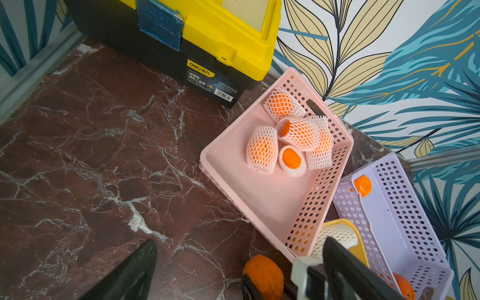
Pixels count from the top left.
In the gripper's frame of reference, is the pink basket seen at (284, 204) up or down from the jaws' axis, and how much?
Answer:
0.200 m down
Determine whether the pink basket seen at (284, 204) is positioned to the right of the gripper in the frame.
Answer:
Yes
